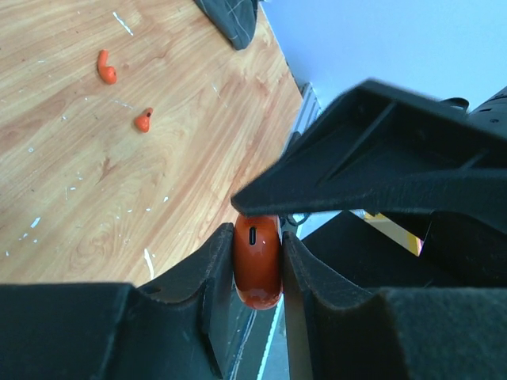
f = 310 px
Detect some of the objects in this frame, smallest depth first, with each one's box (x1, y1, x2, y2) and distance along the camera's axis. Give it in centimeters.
small orange object: [97, 50, 117, 85], 28.3 cm
small orange object: [134, 108, 153, 133], 30.8 cm

